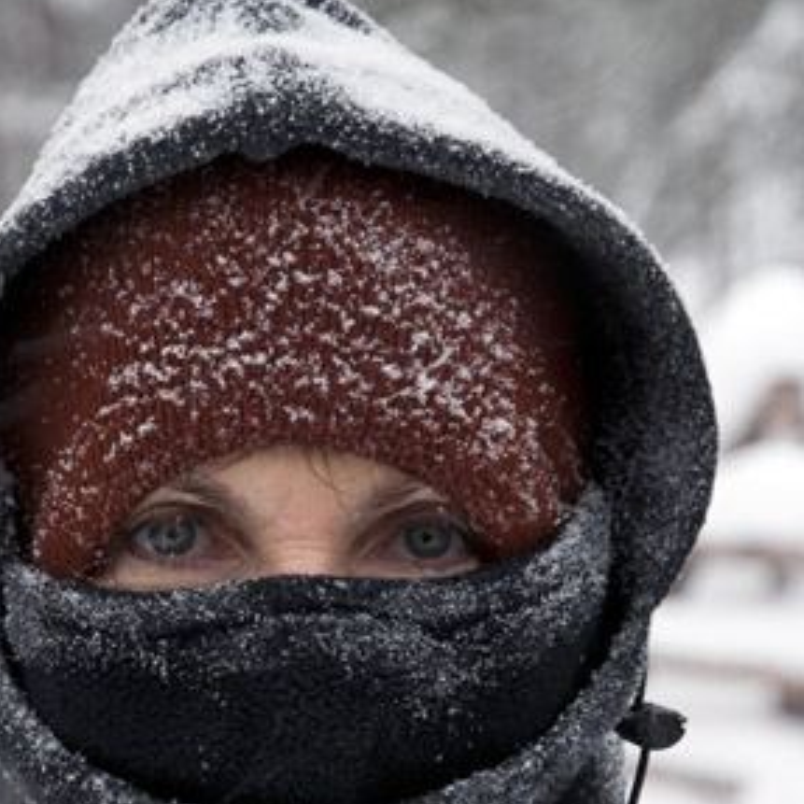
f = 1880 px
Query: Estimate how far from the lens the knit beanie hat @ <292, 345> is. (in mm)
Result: 462mm
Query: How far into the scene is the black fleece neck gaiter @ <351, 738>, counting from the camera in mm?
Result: 447mm
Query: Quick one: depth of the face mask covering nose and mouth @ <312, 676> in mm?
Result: 448mm
